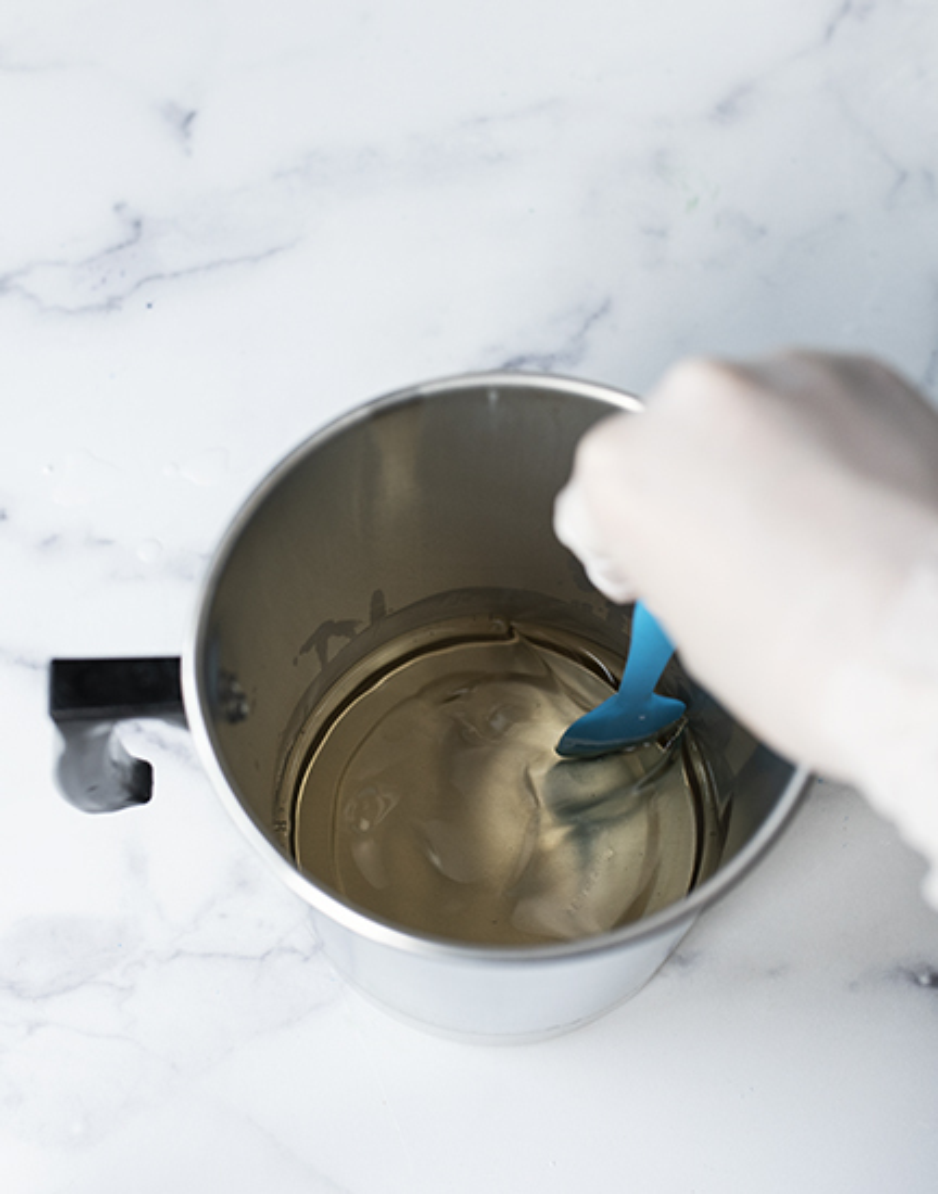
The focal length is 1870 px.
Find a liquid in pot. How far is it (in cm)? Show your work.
Location: (498, 799)
Endpoints: (302, 769), (719, 834)
Apparent size = √((719 - 302)² + (834 - 769)²) = 422 px
Real size ≈ 13.0 cm
Depth = focal length × real size / apparent size = 1870 × 13.0 / 422 = 57.6 cm
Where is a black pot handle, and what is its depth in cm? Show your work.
Location: (98, 721)
Endpoints: (85, 810), (127, 661)
Apparent size = √((127 - 85)² + (810 - 661)²) = 155 px
Real size ≈ 4.0 cm
Depth = focal length × real size / apparent size = 1870 × 4.0 / 155 = 48.3 cm
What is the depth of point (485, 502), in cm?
55.3
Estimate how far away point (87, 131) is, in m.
0.64
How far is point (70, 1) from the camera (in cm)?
65.7
